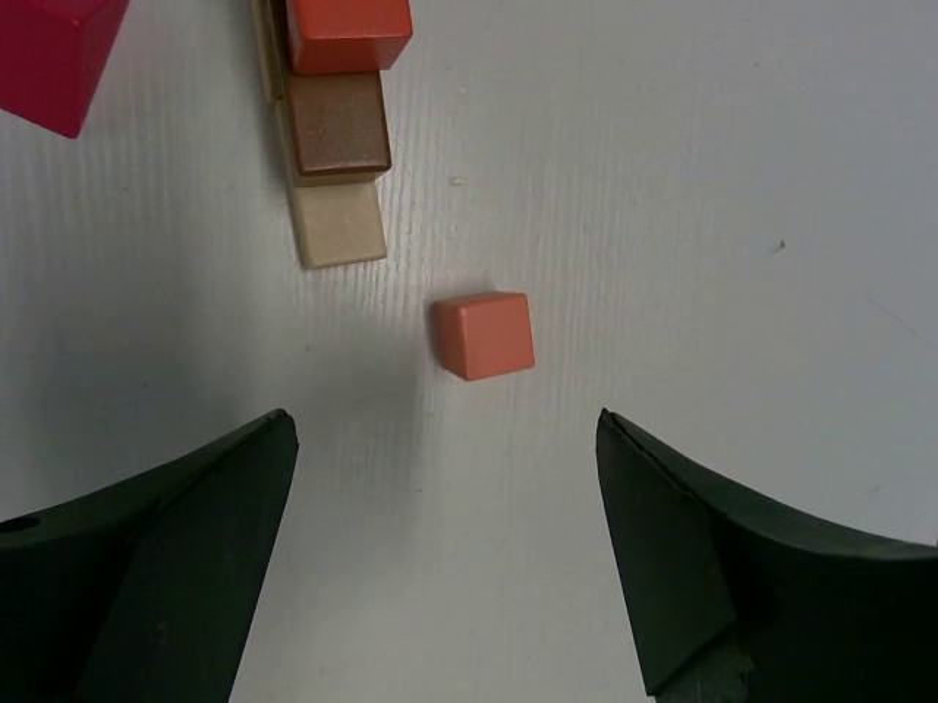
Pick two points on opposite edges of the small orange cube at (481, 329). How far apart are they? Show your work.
Real span ≈ 3.1 cm
Edges: (476, 294), (489, 375)
Span in pixels = √((489 − 476)² + (375 − 294)²) = 82 px
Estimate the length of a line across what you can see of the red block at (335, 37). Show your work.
Real span ≈ 3.1 cm
Edges: (290, 37), (411, 37)
Span in pixels = 411 − 290 = 121 px
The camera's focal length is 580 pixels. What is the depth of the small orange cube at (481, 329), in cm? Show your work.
Depth = focal length × real span ÷ span in pixels = 580 × 3.1 ÷ 82 = 21.9 cm
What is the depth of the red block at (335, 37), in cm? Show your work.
Depth = focal length × real span ÷ span in pixels = 580 × 3.1 ÷ 121 = 14.9 cm
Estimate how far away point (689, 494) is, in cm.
9.1
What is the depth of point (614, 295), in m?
0.267
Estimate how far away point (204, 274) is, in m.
0.209
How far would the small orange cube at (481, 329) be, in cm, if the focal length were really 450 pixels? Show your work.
Depth = focal length × real span ÷ span in pixels = 450 × 3.1 ÷ 82 = 17.0 cm
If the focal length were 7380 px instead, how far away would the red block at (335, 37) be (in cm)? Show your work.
Depth = focal length × real span ÷ span in pixels = 7380 × 3.1 ÷ 121 = 189.1 cm
